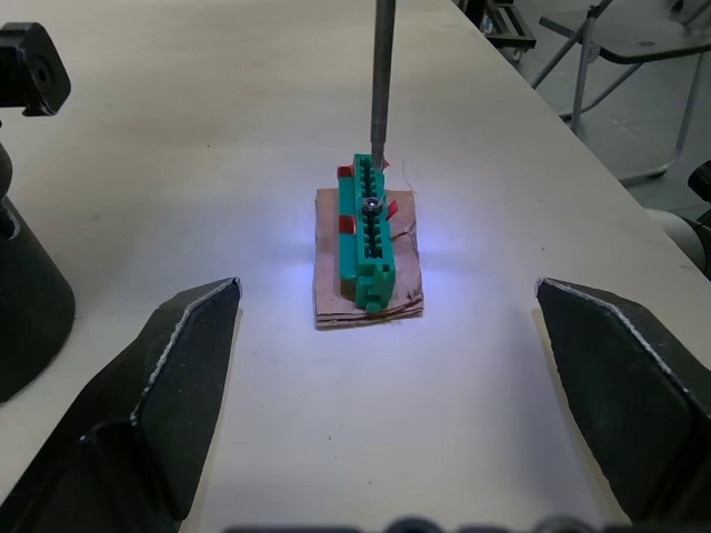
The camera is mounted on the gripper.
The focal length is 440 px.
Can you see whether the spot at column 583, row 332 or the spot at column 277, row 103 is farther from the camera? The spot at column 277, row 103.
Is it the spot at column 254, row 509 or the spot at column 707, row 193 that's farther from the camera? The spot at column 707, row 193.
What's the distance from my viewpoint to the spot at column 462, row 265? 111 millimeters.
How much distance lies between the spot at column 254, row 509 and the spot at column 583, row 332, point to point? 66 millimeters.
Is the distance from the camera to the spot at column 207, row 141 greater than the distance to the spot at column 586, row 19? No.
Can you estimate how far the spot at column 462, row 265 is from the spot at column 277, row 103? 101 millimeters.
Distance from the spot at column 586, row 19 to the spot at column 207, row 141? 1193 millimeters.
